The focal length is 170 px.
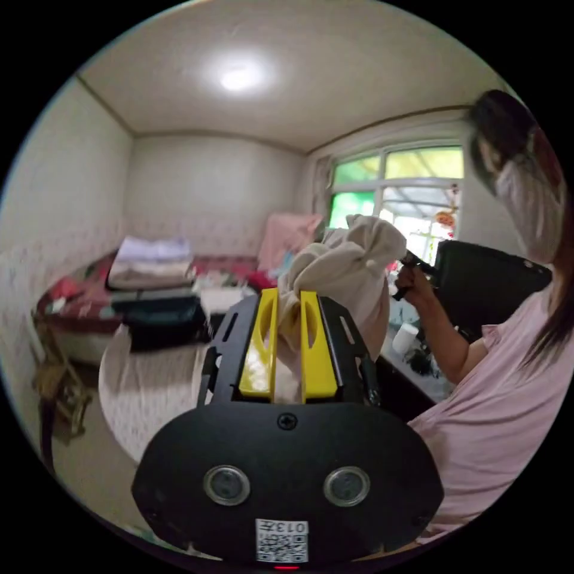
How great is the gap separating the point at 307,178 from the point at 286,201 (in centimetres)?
63.2

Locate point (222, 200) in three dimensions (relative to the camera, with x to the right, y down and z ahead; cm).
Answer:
(-117.8, -163.4, 260.7)

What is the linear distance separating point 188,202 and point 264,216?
1.441m

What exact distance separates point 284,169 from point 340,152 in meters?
1.184

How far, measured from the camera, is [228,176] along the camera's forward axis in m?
2.468

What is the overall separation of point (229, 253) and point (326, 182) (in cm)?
217.1

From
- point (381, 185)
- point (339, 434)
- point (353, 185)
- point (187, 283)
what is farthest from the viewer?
point (353, 185)

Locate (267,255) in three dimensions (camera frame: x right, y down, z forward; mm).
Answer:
(-366, -664, 2926)

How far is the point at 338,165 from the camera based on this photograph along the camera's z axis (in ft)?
7.657

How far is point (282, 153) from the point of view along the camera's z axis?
102.91 inches

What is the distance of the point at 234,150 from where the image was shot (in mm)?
2294

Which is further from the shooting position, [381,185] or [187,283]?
[381,185]

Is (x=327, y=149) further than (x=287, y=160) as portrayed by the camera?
No

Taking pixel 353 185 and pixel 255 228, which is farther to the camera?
pixel 255 228

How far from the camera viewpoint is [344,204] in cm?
238.8

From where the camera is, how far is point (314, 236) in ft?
7.977

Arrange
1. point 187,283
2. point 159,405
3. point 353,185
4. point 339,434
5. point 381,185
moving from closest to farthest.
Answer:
point 339,434 → point 159,405 → point 187,283 → point 381,185 → point 353,185

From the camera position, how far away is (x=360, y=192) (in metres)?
2.079

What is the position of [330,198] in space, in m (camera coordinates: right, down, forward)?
(0.716, -1.566, 2.518)

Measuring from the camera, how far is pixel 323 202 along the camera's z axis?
8.319 ft

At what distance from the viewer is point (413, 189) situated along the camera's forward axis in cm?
138.4

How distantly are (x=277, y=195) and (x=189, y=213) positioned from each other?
166.4 centimetres

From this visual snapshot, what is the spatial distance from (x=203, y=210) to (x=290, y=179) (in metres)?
1.764
